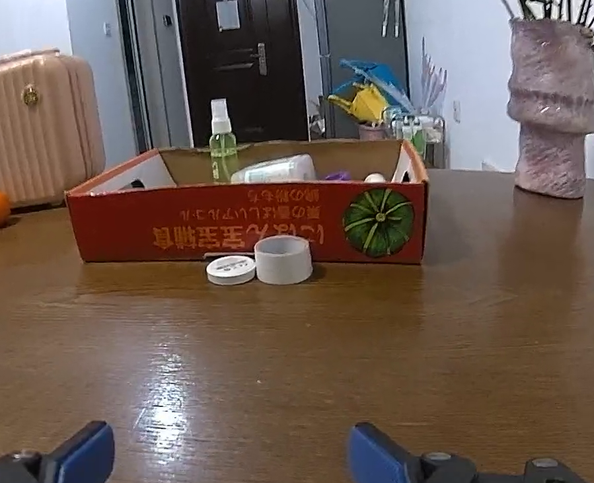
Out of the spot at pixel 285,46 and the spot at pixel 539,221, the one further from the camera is the spot at pixel 285,46.
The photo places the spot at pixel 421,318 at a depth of 33 cm.
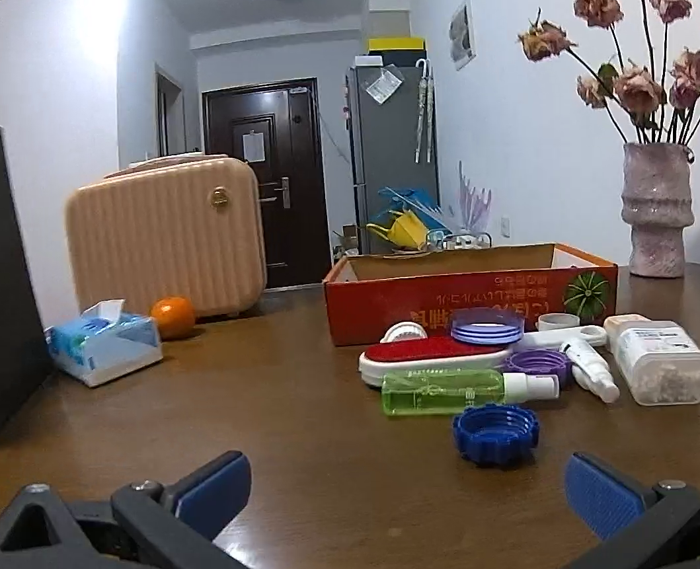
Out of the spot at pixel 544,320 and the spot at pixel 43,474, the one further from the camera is the spot at pixel 544,320.
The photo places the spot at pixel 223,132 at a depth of 484 cm.
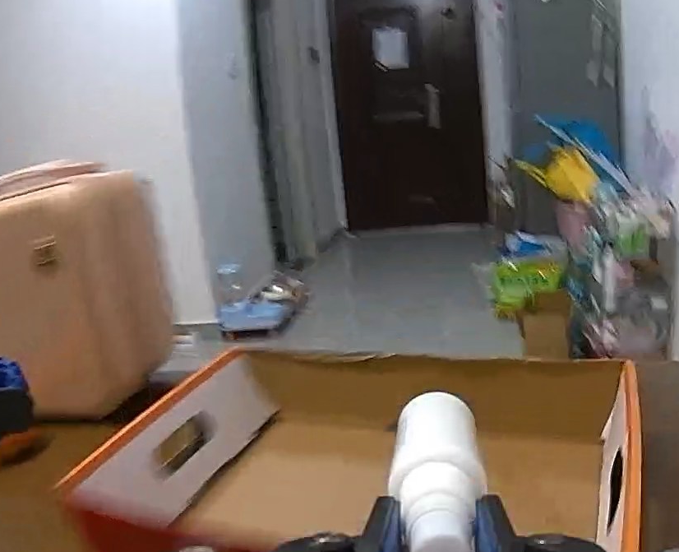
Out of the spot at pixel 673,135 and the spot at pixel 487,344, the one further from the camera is the spot at pixel 487,344.
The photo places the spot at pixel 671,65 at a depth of 173 cm.
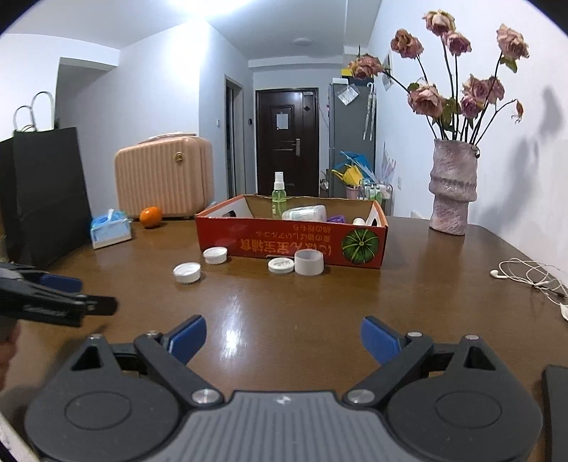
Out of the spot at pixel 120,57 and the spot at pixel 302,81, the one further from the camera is the spot at pixel 302,81.
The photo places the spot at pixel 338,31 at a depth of 262 cm.
